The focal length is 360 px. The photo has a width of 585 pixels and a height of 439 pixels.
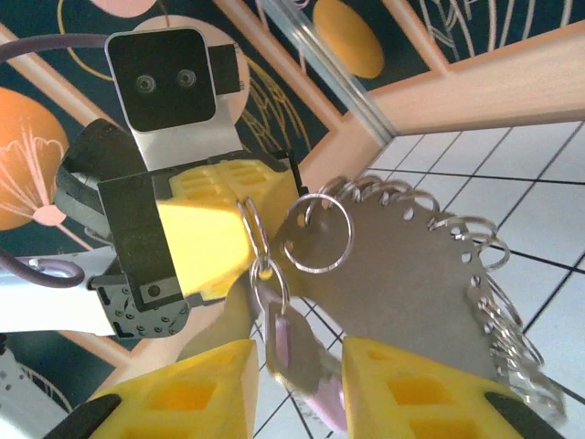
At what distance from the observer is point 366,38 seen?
65.4 centimetres

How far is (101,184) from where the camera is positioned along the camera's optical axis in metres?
0.16

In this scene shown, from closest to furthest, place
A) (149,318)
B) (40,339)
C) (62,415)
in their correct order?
(149,318)
(62,415)
(40,339)

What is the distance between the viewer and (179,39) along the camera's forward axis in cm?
16.1

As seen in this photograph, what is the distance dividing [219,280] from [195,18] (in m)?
0.74

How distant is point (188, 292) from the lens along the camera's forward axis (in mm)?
123

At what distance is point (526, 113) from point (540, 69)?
0.08 meters

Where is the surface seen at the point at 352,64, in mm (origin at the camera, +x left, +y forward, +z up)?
(-126, 750, 331)

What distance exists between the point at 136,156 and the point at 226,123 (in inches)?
3.54

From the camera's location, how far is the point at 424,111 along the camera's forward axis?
699 millimetres

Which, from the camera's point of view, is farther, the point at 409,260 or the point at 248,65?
the point at 248,65

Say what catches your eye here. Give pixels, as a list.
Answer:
- key (296,358)

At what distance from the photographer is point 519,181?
0.45 meters

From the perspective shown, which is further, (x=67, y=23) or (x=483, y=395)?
(x=67, y=23)

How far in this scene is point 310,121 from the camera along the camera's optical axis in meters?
0.81

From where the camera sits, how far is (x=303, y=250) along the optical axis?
122 millimetres

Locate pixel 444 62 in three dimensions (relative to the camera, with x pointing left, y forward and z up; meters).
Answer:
(-0.239, 0.562, 0.252)

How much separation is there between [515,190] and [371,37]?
0.38 m
